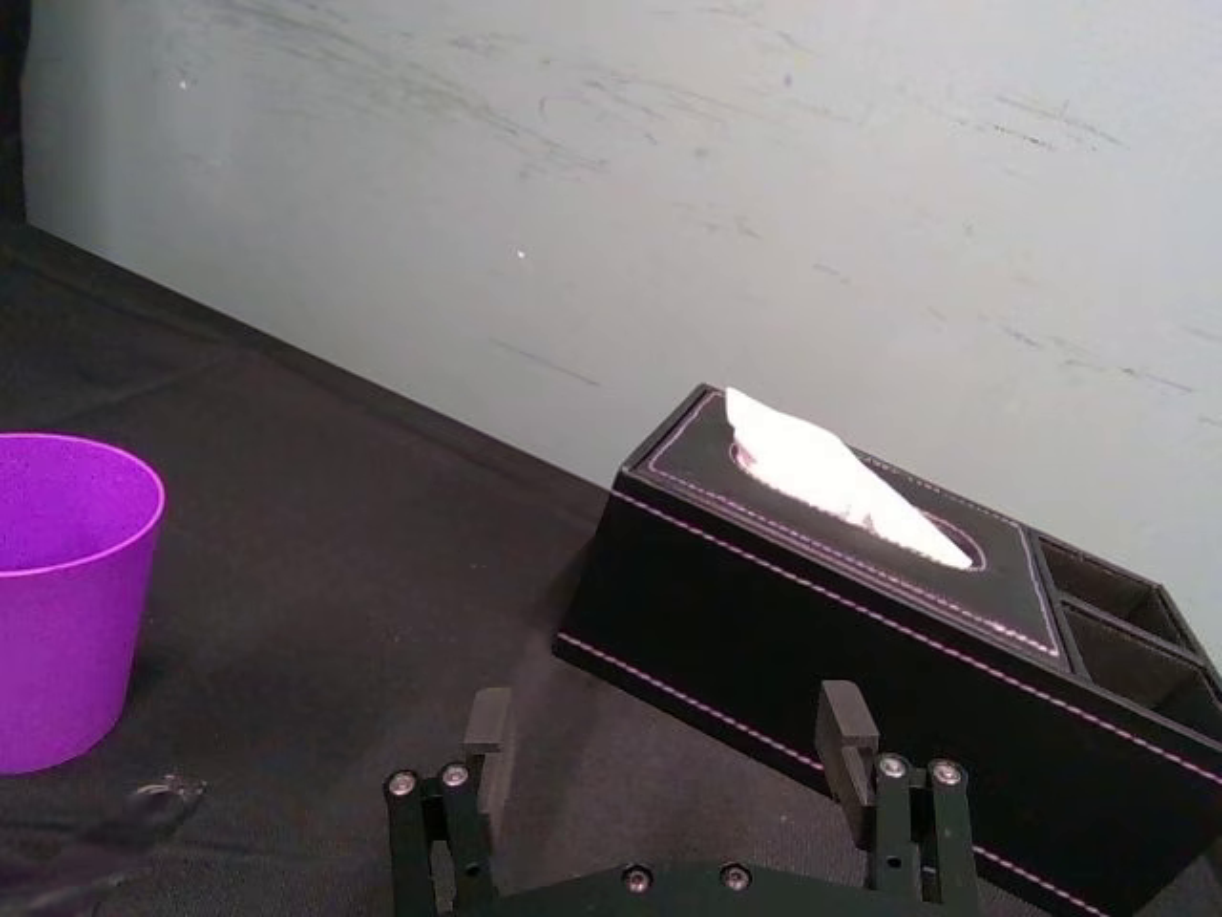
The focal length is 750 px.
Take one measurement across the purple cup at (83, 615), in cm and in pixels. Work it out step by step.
Physical span ≈ 9.2 cm
Edges: (83, 438), (83, 753)
Span in pixels = 753 - 438 = 315 px
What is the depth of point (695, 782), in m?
0.285
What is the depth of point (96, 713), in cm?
21.5
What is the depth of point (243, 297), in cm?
80.7
